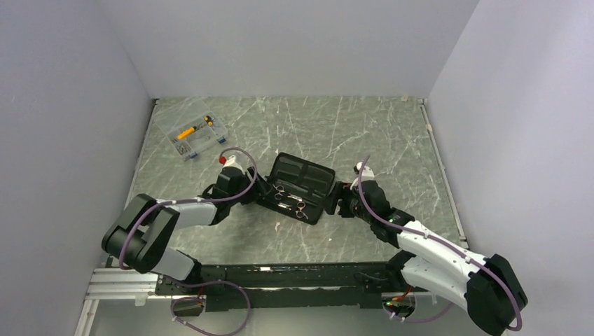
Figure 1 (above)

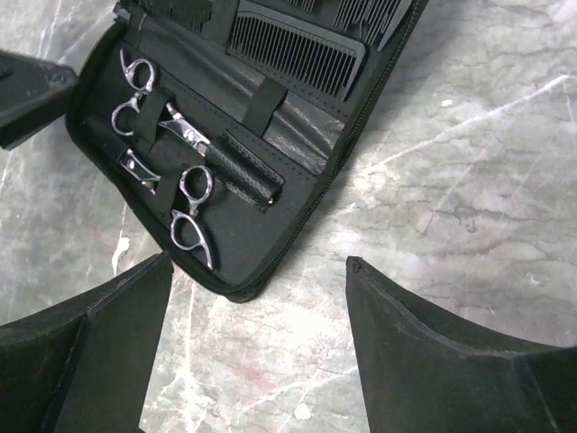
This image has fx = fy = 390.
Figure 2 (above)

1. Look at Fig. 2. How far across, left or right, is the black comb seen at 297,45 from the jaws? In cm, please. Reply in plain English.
It comes to 1.9 centimeters right.
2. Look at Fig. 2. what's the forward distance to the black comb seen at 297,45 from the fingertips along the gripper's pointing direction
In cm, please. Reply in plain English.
Roughly 11.8 centimeters.
